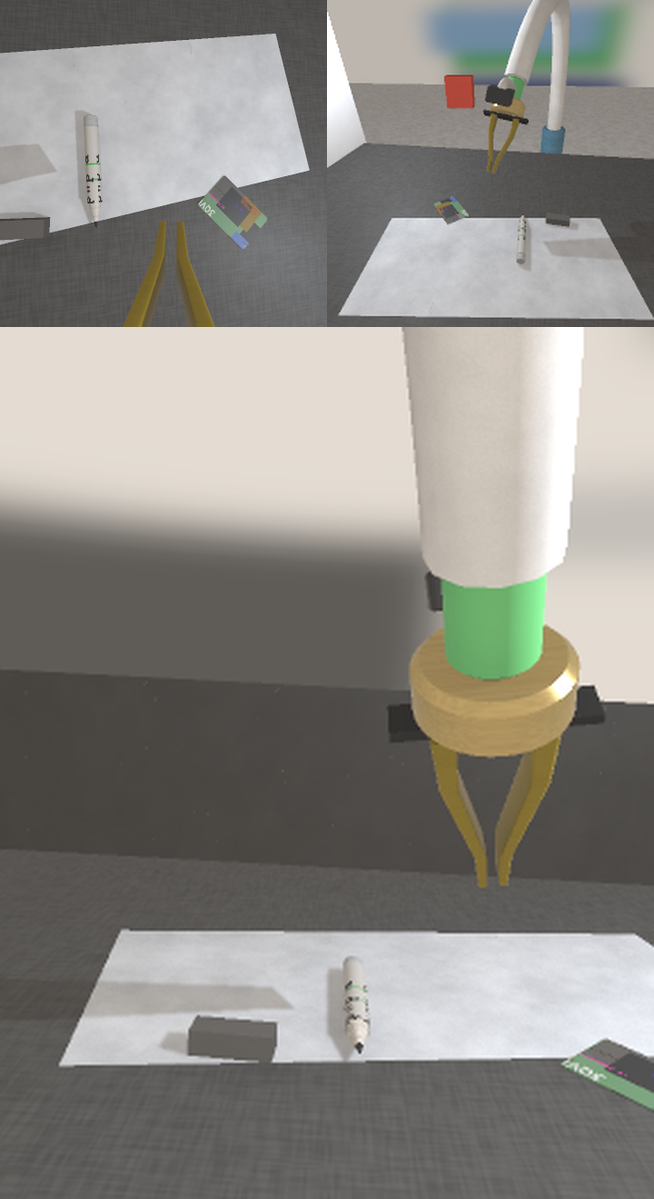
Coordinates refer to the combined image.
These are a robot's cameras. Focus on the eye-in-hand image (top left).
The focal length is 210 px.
Along the gripper's forward direction, how far do the fingertips have left to the block, in millimeters?
=> 53mm.
whats the distance gripper tips -> the card
[millimeters]
=> 153mm.
whats the distance gripper tips -> the marker
[millimeters]
=> 136mm.
Should the jaws be shifted right to match up with the block?
=> No.
